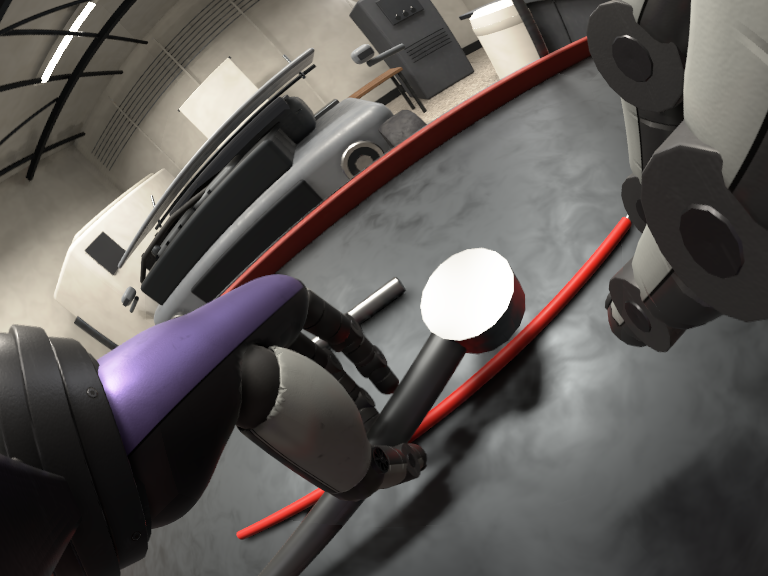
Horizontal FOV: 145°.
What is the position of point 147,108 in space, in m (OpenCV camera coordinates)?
(-4.694, -3.563, 3.985)

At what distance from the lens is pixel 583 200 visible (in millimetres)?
356

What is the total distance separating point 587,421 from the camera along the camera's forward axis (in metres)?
0.216

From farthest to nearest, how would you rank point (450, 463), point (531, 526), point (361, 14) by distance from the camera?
point (361, 14), point (450, 463), point (531, 526)

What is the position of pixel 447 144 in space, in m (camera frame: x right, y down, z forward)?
(0.158, -0.357, 0.688)

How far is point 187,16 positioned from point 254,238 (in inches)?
215.28

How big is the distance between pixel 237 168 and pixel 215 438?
228.2 centimetres

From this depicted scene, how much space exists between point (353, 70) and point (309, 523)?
632.7cm

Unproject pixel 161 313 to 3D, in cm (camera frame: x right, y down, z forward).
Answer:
(-215.4, 24.7, 239.2)

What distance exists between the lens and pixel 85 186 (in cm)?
377.7

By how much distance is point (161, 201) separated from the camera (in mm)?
2043

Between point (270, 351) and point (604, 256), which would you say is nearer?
point (270, 351)

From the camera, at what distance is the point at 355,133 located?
1.917 m

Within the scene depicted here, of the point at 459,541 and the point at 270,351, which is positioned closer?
the point at 270,351

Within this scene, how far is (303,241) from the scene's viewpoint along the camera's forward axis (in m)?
0.776

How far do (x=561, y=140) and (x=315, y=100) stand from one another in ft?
19.184

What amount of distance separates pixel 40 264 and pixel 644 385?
587.4 cm

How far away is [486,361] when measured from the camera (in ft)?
1.048

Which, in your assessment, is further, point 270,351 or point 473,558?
point 473,558

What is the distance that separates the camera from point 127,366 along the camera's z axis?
0.069m

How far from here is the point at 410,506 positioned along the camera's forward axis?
0.261 metres

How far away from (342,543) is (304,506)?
0.241ft

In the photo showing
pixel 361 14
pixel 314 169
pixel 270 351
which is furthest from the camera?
pixel 361 14
